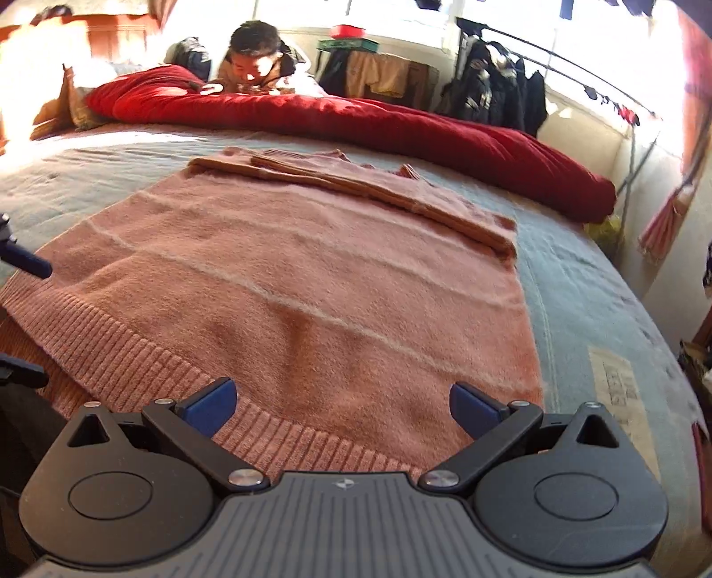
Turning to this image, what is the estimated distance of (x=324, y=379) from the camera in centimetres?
19.6

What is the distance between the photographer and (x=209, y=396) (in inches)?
4.25

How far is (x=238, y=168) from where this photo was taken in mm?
429

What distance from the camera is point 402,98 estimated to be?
1.658 meters

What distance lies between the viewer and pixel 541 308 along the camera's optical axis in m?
0.315

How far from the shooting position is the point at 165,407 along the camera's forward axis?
0.089 metres

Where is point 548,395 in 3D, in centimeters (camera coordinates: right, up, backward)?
(15.9, -7.1, -21.7)

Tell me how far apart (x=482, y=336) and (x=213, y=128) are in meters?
0.908

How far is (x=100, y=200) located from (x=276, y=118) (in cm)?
55.8

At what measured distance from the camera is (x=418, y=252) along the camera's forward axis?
1.083ft

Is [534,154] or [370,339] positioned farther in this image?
[534,154]

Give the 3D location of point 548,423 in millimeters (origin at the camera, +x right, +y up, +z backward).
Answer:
(60, -35, -80)

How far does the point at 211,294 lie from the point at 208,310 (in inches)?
0.67

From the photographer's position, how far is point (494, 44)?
3.930 ft

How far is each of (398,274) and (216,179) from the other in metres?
0.292

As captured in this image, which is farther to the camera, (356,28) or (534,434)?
(356,28)

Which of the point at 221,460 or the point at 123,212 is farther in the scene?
the point at 123,212

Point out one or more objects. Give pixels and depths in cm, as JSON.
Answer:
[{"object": "blue-grey bedcover", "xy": [592, 311], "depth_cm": 33.9}, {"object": "person", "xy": [258, 66], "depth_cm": 93.6}, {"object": "hem", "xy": [147, 355], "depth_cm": 17.9}, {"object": "rolled red duvet", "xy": [400, 129], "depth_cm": 72.0}]
